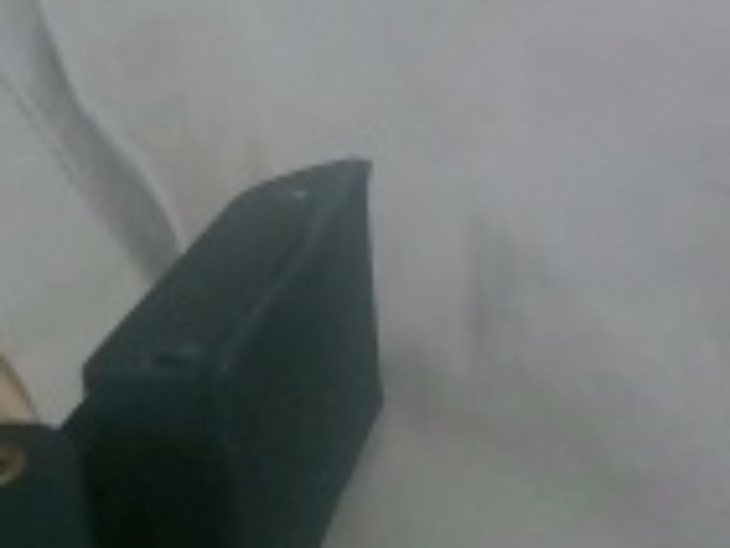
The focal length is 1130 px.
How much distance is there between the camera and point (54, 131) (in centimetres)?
14.8

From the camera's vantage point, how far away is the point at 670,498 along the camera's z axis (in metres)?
0.109

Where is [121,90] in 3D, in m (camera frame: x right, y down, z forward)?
(-0.026, -0.021, 0.132)

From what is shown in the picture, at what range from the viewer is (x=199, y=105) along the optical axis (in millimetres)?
127

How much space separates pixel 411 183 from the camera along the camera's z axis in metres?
0.133

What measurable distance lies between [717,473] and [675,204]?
0.104ft

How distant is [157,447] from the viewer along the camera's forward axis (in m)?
0.068

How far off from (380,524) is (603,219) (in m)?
0.041

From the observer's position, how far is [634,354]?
4.62 inches

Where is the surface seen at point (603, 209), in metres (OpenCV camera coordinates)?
(0.027, -0.007, 0.127)

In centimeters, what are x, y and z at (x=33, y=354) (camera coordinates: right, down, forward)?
(-3.5, 0.8, 13.8)

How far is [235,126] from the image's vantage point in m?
0.125

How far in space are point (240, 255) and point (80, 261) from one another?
6.3 cm

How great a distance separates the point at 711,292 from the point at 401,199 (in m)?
0.038

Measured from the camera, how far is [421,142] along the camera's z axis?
0.136m

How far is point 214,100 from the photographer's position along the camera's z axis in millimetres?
127

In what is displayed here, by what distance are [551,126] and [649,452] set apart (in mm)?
42

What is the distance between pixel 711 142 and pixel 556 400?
0.118 feet
